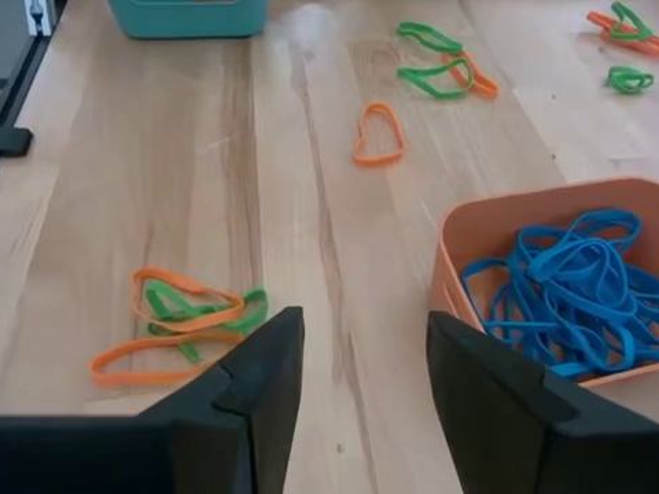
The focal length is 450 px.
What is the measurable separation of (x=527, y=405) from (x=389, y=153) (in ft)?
0.980

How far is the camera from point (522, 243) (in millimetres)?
264

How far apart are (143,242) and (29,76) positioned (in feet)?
0.714

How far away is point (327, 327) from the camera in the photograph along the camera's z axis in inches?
10.06

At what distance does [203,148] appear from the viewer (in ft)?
1.101

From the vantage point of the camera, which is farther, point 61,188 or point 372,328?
point 61,188

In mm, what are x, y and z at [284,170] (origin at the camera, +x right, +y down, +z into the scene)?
(-33, -56, 327)

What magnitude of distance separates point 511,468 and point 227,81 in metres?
0.385

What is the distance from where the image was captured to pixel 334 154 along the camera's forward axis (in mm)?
341

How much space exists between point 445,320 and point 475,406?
0.022m

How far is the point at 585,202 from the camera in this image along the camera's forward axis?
0.263 metres

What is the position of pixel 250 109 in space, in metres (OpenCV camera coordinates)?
(-0.065, -0.114, 0.367)

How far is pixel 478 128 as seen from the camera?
1.219 ft

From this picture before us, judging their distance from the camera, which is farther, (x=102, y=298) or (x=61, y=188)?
(x=61, y=188)

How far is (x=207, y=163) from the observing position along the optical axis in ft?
1.070

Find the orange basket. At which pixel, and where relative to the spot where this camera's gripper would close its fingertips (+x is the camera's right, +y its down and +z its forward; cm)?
(489,225), offset (8.3, -3.1, 14.9)

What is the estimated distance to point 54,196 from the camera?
0.299 m

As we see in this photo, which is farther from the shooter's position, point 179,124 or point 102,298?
point 179,124
